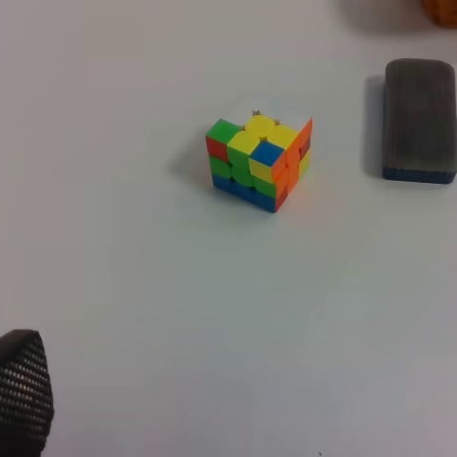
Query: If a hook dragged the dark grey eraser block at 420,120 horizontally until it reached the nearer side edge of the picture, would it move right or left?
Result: Right
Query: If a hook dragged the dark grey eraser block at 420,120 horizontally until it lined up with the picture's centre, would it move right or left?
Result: Left
